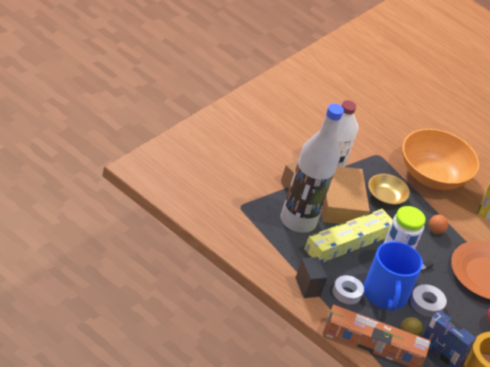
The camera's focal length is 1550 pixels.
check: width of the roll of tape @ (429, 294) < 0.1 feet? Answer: no
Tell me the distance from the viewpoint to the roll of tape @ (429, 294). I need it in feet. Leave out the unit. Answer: 10
